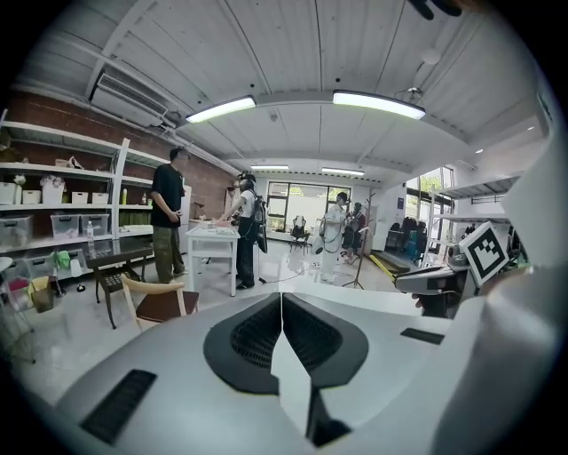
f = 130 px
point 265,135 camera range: 269.8 cm
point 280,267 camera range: 279.3 cm
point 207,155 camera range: 302.2 cm
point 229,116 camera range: 202.2 cm
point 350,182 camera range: 438.0 cm
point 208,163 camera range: 348.7 cm
